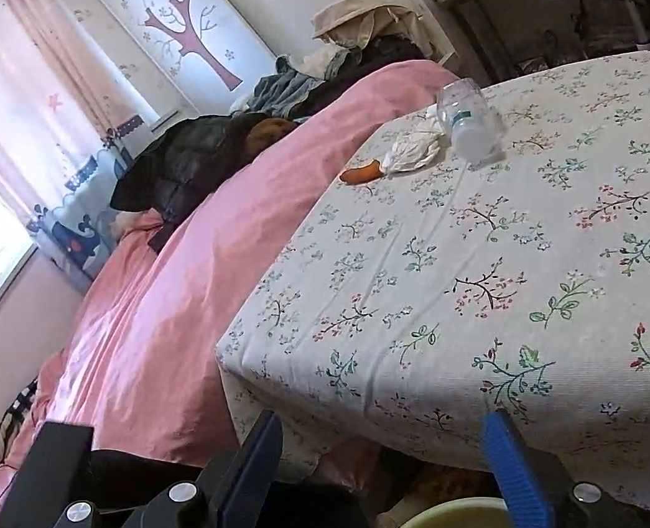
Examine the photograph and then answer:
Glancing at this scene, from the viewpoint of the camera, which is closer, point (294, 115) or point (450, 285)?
point (450, 285)

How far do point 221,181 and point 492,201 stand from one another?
3.181 feet

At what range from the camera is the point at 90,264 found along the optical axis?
1.400 metres

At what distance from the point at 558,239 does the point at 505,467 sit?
188 mm

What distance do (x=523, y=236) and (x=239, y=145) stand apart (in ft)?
3.449

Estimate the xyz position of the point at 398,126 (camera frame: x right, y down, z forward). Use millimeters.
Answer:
(118, -239, 624)

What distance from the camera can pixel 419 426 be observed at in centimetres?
24.1

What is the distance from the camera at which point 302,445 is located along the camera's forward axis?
436mm

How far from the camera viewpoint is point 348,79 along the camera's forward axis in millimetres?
1038

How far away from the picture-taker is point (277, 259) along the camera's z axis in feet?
1.640

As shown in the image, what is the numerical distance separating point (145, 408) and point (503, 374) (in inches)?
16.08

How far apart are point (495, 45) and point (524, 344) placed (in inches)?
67.30

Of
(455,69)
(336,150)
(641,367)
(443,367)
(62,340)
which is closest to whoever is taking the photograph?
(641,367)

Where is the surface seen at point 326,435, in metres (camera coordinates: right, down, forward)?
(-0.003, 0.210, 0.441)

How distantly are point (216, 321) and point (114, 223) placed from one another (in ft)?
4.465

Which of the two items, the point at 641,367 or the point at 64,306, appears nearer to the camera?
the point at 641,367

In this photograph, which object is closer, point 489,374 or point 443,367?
point 489,374

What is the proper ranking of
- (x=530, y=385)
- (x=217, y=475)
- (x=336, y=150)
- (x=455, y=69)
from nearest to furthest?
(x=217, y=475), (x=530, y=385), (x=336, y=150), (x=455, y=69)

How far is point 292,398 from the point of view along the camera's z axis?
34.0cm

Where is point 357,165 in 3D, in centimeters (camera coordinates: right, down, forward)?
(4.7, -15.5, 58.9)

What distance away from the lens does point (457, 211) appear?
1.060 ft

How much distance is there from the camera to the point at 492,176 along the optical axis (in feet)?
1.092

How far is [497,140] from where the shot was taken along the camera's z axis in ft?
1.254
